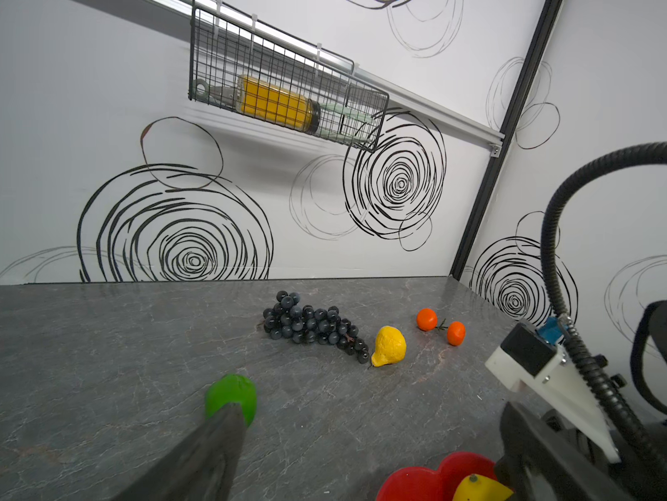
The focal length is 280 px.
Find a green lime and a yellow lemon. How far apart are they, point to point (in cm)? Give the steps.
Green lime: pixel (235, 388), depth ≈ 29.6 cm
Yellow lemon: pixel (391, 343), depth ≈ 44.1 cm
Offset in the image plane ≈ 17.4 cm
Depth offset = 44.1 - 29.6 = 14.5 cm
Total distance = √(offset in the image plane² + depth offset²) = √(17.4² + 14.5²) = 22.6 cm
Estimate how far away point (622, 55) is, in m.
0.630
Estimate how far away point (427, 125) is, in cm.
71.8
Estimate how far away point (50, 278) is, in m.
0.459
